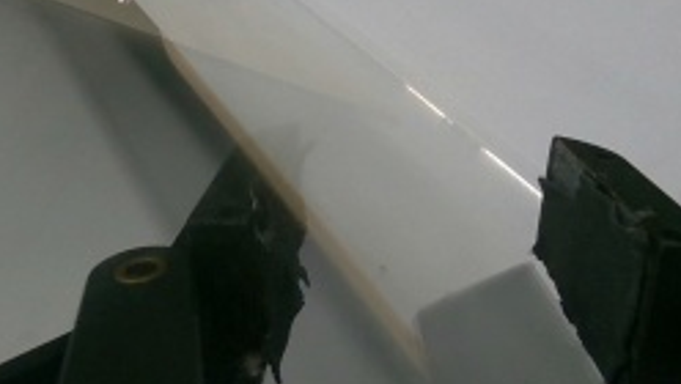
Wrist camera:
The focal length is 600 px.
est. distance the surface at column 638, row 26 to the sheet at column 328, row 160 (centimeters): 14.0
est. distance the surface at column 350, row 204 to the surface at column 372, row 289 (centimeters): 3.2
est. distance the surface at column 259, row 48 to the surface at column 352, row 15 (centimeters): 4.4
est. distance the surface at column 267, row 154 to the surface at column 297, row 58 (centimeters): 5.3
